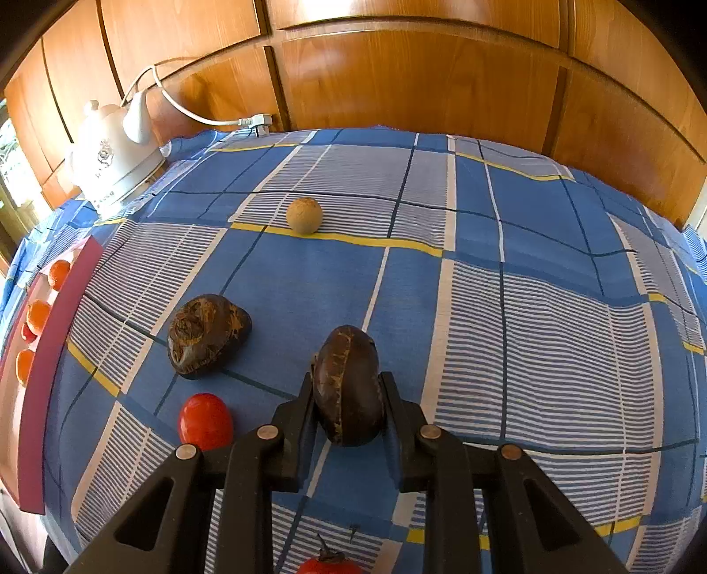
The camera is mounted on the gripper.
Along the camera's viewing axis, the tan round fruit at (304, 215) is 17 centimeters out.
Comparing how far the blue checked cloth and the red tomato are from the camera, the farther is the blue checked cloth.
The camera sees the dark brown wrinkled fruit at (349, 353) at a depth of 9 centimeters.
